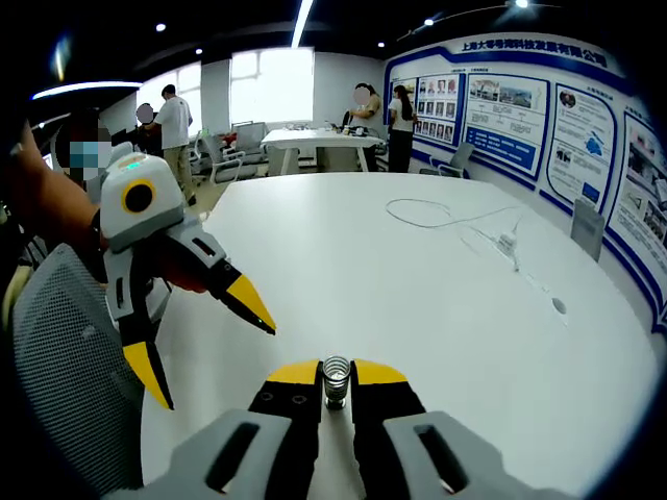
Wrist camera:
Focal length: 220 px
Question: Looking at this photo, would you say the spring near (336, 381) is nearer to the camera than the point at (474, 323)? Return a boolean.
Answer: true

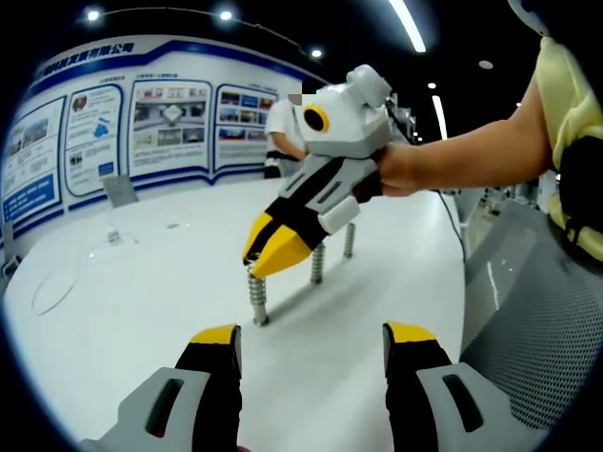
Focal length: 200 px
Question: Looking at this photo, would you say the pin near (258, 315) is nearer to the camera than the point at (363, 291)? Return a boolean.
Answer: true

